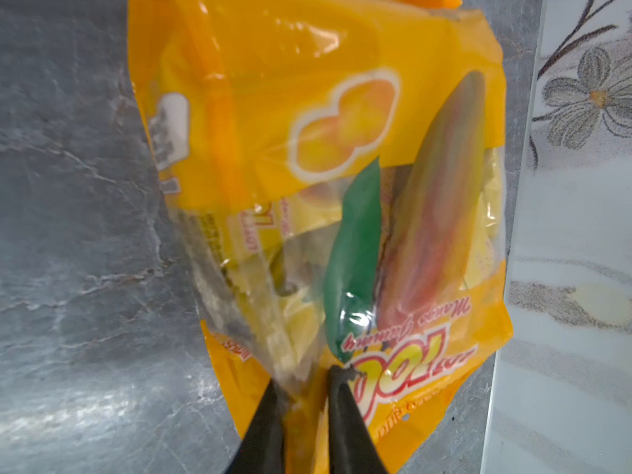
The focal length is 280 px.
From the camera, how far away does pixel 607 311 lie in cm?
30.2

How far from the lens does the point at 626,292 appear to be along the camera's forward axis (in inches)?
11.44

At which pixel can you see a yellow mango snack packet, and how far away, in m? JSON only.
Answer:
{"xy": [310, 116], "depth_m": 0.072}

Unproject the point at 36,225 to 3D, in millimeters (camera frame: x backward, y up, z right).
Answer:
(-90, 4, -94)

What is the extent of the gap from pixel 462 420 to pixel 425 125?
11.01 inches

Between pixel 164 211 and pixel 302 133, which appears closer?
pixel 302 133

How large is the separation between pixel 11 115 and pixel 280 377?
113 millimetres

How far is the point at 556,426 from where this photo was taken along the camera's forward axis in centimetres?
33.6

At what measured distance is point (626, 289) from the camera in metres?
0.290

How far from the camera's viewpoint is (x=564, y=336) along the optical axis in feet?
1.079

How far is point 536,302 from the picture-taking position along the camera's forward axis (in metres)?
0.349

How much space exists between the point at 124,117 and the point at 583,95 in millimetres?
442

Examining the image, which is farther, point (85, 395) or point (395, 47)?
point (85, 395)

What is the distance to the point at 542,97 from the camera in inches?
13.64

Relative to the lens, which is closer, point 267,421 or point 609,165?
point 267,421

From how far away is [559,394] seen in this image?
33.3 centimetres

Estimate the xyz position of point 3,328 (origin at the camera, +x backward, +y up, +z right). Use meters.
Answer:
(-0.089, -0.028, -0.103)

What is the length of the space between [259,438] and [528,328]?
1.320ft
